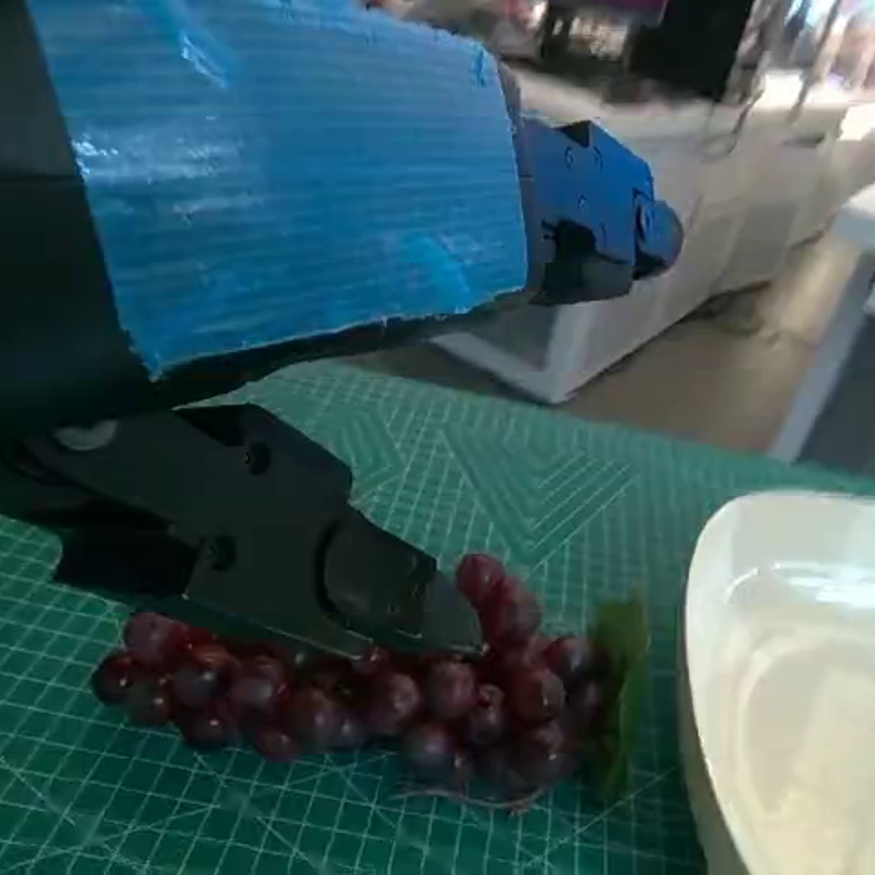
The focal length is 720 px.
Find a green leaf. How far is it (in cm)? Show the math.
Location: (620, 633)
Endpoints: (620, 602), (620, 795)
Size in pixels = 795 − 602 = 193 px
Actual size ≈ 6.8 cm
Depth = focal length × actual size ÷ size in pixels = 720 × 6.8 ÷ 193 = 25.4 cm
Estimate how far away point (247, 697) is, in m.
0.21
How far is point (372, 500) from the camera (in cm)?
35.2
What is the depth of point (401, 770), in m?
0.24
